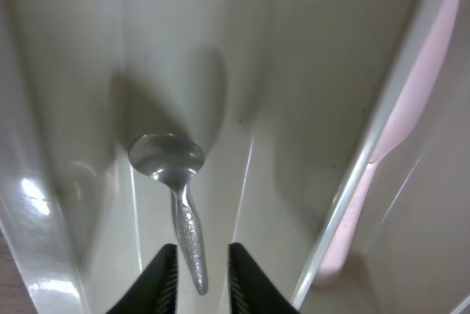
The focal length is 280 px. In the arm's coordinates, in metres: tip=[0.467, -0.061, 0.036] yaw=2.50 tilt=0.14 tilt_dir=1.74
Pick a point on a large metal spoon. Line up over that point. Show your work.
Large metal spoon: at (166, 157)
Spot straight below the gripper: (194, 187)
Gap right in the picture ≈ -0.012 m
Gap up in the picture ≈ 0.018 m
Picture right, in the arm's axes = (cos(yaw), sin(yaw)) = (cos(2.50), sin(2.50)) = (-0.801, 0.598)
Picture up, in the arm's axes = (-sin(yaw), cos(yaw)) = (-0.598, -0.801)
Move = gap right × picture right + gap up × picture up = -0.012 × (-0.801, 0.598) + 0.018 × (-0.598, -0.801) = (-0.001, -0.022) m
New position = tip + move = (0.467, -0.061) + (-0.001, -0.022) = (0.466, -0.083) m
Length of the move = √((-0.001)² + (-0.022)²) = 0.022 m
Lined up before the move (within 0.02 m)? 0.022 ≥ 0.02, so no
